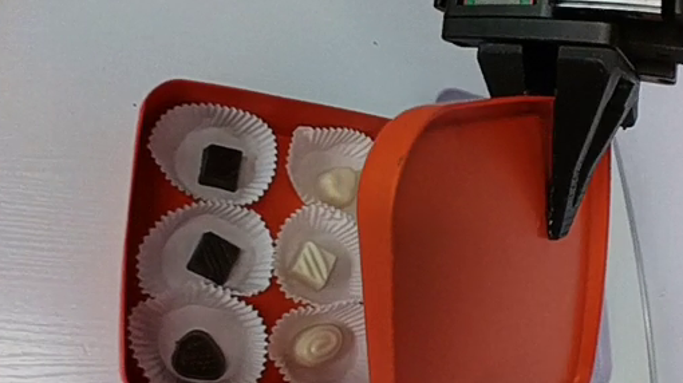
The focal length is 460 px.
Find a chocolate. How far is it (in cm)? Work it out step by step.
Location: (212, 257)
Edges: (196, 248), (232, 268)
Size in pixels = √((232 − 196)² + (268 − 248)²) = 41 px
True size ≈ 2.5 cm
Distance from the camera = focal length × true size ÷ size in pixels = 460 × 2.5 ÷ 41 = 28.0 cm
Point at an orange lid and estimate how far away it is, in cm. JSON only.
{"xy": [477, 314], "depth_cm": 13.9}
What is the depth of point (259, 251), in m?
0.288
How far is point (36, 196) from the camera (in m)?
0.228
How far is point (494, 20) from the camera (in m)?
0.158
